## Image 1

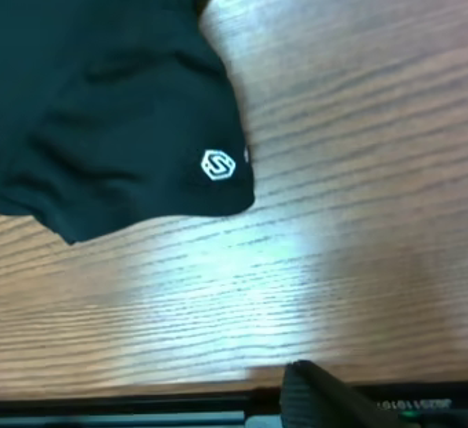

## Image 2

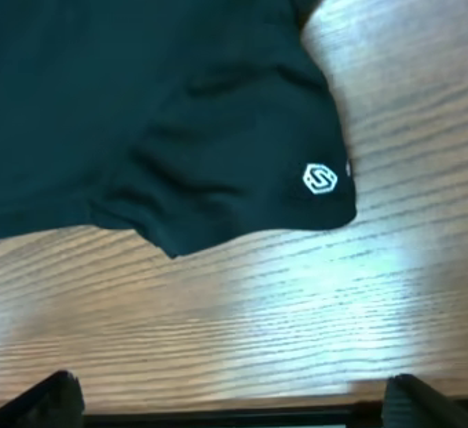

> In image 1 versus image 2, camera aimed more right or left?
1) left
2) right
2)
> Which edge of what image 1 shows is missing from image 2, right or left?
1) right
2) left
1)
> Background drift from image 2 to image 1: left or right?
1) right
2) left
2)
